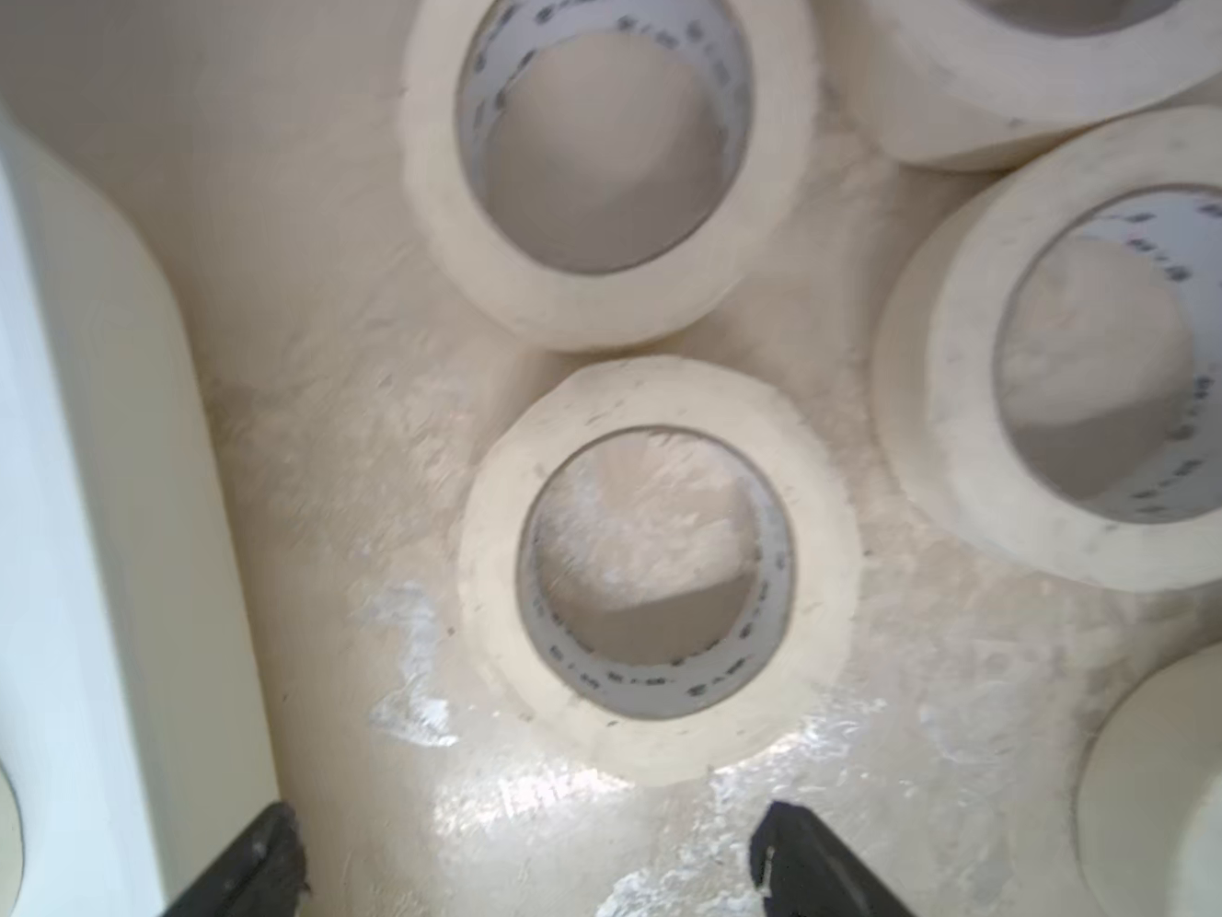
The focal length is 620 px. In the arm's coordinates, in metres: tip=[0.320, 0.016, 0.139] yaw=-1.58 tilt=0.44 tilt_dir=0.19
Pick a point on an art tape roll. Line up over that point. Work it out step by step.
Art tape roll: pixel (1211, 190)
Spot straight below the gripper: (568, 658)
Gap right in the picture ≈ 0.164 m
Gap up in the picture ≈ 0.123 m
Picture right, in the arm's axes = (cos(yaw), sin(yaw)) = (cos(-1.58), sin(-1.58)) = (-0.009, -1.000)
Picture up, in the arm's axes = (-sin(yaw), cos(yaw)) = (1.000, -0.009)
Move = gap right * picture right + gap up * picture up = 0.164 * (-0.009, -1.000) + 0.123 * (1.000, -0.009) = (0.122, -0.165) m
New position = tip + move = (0.320, 0.016) + (0.122, -0.165) = (0.442, -0.149) m
Distance to move = sqrt(0.122^2 + (-0.165)^2) = 0.205 m
Already lined up (within 0.02 m)? 0.205 >= 0.02, so no
